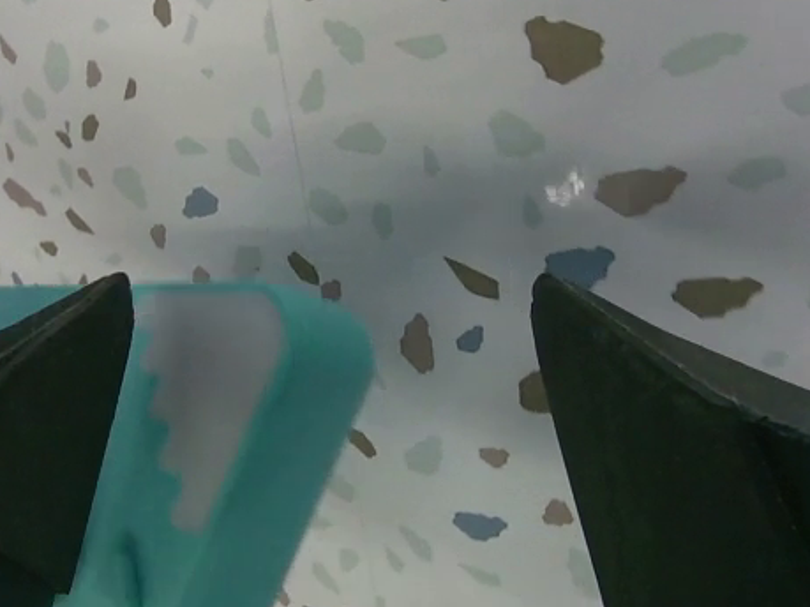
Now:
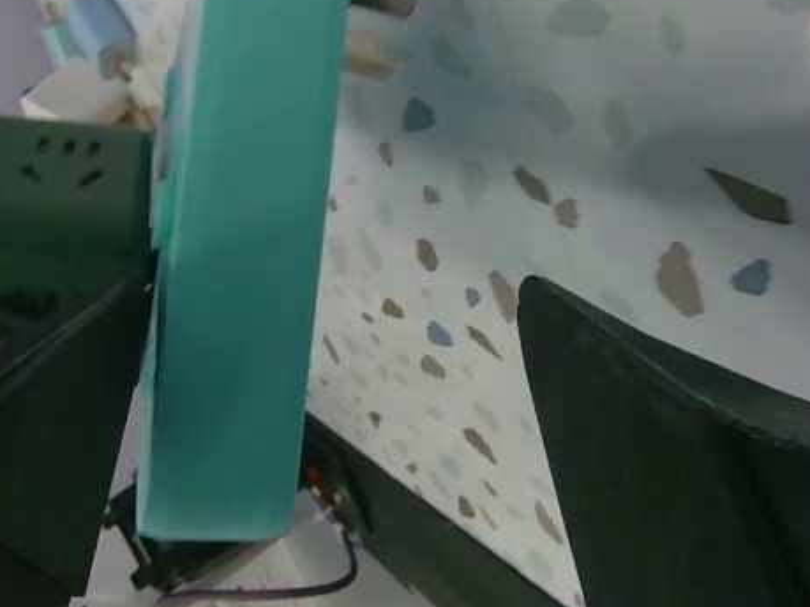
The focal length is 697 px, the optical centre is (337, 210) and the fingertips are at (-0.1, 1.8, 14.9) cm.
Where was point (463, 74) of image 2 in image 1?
[252, 172]
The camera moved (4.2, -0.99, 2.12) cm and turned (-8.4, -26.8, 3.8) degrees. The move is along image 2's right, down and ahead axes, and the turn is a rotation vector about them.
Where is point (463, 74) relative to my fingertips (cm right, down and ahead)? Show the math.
In image 1: (252, 172)
Lens distortion: small
Corrected for the turn = (252, 172) rotated by (8.4, 26.8, -3.8) degrees = (584, 56)
Parallax in x = 584 - 463 = 121 px
Pixels from centre = 584 - 337 = 247 px
Depth = (focal length · move right - pixels from centre · move ahead) / parallax = (697 · 4.2 - 247 · 2.12) / 121 = (2927.4 - 523.64) / 121 = 2403.76 / 121 = 19.9 cm
Right of the camera = (x - centre x) · depth / focal length = (463 - 337) · 19.9 / 697 = 3.6 cm
Down from the camera = (y - centre y) · depth / focal length = (74 - 210) · 19.9 / 697 = -3.9 cm
Offset = (right, down, depth) - fingertips = (3.6, -3.9, 19.9) - (-0.1, 1.8, 14.9) = (3.7, -5.7, 5.0) cm
Between the fingers? no
